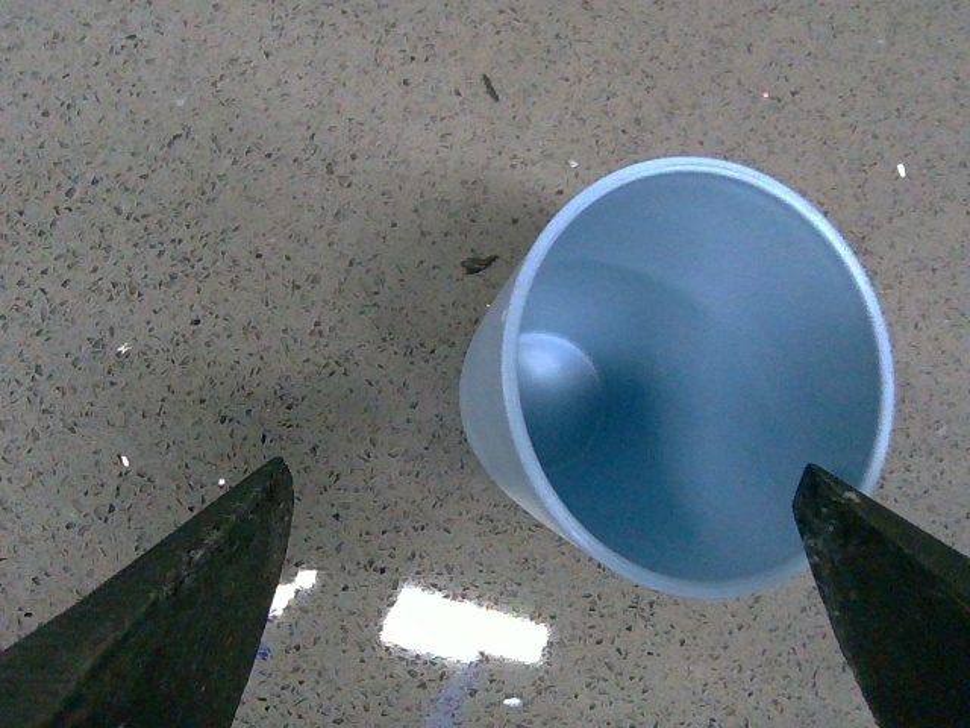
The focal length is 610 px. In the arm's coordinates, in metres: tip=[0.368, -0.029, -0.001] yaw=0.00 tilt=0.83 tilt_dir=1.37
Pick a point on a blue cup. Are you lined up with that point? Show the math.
Blue cup: at (682, 348)
Spot straight below the gripper: (546, 483)
Gap right in the picture: about 0.057 m
Gap up in the picture: about 0.044 m
Picture right, in the arm's axes = (cos(yaw), sin(yaw)) = (cos(0.00), sin(0.00)) = (1.000, 0.000)
Picture up, in the arm's axes = (-sin(yaw), cos(yaw)) = (0.000, 1.000)
Move = gap right * picture right + gap up * picture up = 0.057 * (1.000, 0.000) + 0.044 * (0.000, 1.000) = (0.057, 0.044) m
Target = tip + move = (0.368, -0.029) + (0.057, 0.044) = (0.425, 0.015) m
Length of the move = sqrt(0.057^2 + 0.044^2) = 0.072 m
Lined up (within 0.02 m)? 0.072 >= 0.02, so no
